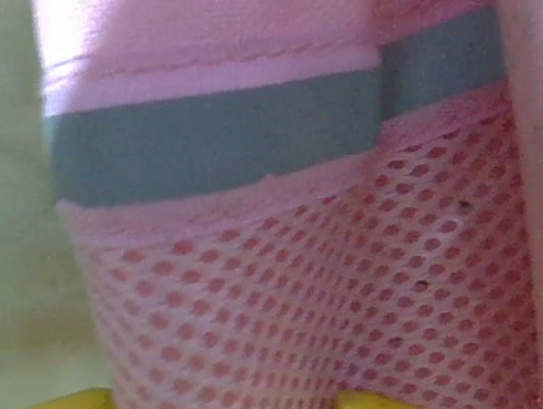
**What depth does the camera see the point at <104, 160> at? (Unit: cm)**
6.5

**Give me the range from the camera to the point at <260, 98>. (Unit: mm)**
69

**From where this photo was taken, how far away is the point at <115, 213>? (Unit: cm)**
6.7

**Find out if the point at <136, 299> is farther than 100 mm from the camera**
No.

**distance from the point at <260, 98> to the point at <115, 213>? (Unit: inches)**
0.8

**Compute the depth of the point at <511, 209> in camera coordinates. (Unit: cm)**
9.1

